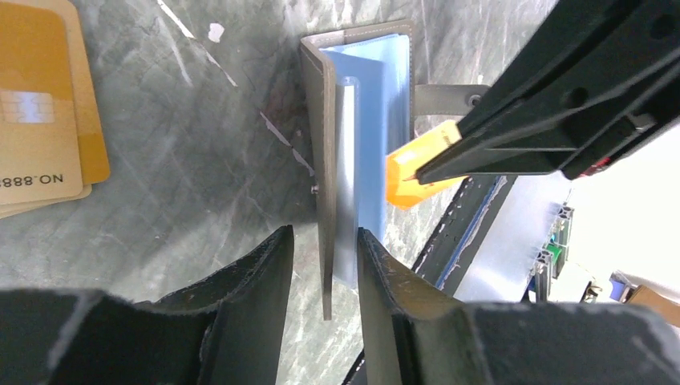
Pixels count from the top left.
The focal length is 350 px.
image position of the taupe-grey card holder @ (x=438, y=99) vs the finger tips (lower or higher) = higher
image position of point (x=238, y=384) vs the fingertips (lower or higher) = lower
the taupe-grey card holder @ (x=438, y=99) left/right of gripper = right
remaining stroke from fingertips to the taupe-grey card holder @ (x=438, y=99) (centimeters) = 12.1
